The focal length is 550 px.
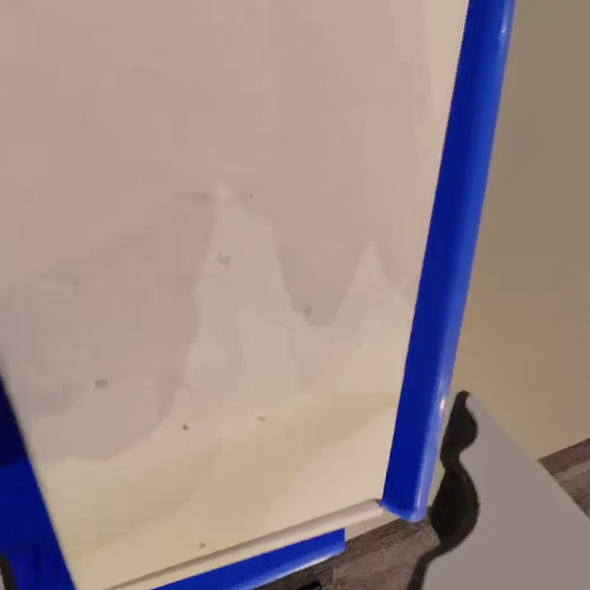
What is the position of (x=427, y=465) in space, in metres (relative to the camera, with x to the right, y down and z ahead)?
(0.046, 0.063, 0.195)

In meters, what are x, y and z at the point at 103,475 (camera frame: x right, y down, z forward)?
(-0.048, 0.045, 0.125)

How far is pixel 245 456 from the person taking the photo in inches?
5.73

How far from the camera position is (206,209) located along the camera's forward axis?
0.116 meters

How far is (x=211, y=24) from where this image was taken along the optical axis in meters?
0.106

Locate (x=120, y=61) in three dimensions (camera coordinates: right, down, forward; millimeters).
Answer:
(-30, -37, 100)

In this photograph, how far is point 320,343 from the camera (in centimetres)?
14.4

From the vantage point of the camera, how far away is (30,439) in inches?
4.43

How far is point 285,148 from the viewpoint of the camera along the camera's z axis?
121mm

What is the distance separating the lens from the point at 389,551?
1.630 m

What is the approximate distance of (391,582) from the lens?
1.718 metres

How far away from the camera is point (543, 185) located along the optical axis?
31.7 cm
